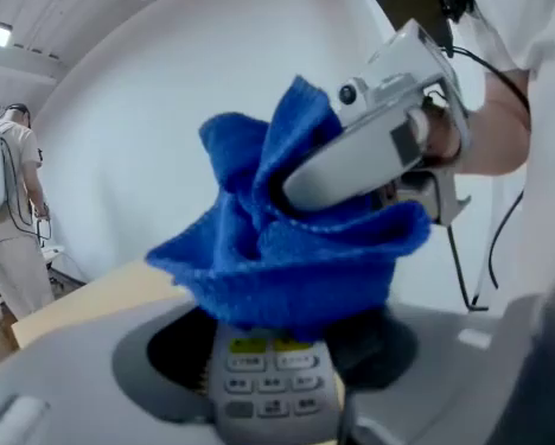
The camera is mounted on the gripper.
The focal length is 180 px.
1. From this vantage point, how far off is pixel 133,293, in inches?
approx. 18.6in
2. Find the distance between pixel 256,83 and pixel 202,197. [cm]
approx. 70.9cm
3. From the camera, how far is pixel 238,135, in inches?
approx. 3.6in
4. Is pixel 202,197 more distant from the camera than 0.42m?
yes
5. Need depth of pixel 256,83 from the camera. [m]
approx. 0.768m
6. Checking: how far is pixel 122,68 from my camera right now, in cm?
approx. 75.0cm
